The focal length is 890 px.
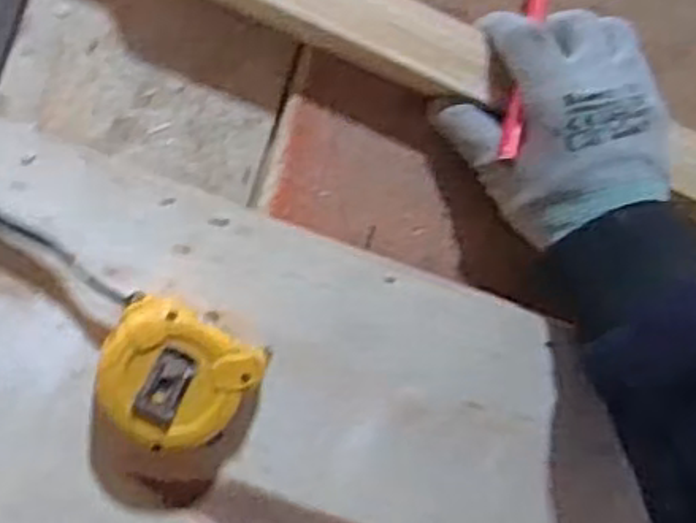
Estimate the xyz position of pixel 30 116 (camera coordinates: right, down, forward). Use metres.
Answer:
(-0.166, -0.076, 0.441)

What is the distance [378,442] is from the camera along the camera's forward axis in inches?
18.11

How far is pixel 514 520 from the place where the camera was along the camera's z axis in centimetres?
48.2

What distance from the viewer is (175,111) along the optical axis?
46.9cm

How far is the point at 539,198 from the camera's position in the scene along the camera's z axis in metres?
0.461

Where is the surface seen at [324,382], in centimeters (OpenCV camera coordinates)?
(-1.4, 5.9, 44.9)

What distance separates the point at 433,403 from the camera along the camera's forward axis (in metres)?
0.465

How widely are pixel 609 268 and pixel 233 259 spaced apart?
18.5 centimetres

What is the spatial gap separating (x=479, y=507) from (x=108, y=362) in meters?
0.205

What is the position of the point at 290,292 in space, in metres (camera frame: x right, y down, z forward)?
(-0.029, 0.015, 0.439)

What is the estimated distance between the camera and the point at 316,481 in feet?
1.492

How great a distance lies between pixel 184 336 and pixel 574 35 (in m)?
0.245

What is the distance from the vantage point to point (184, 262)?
1.390ft

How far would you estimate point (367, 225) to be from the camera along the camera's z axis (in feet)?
1.616

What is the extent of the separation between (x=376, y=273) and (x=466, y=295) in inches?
1.83

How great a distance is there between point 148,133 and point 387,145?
132 mm

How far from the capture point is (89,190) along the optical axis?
0.408m

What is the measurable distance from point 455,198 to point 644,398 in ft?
0.452
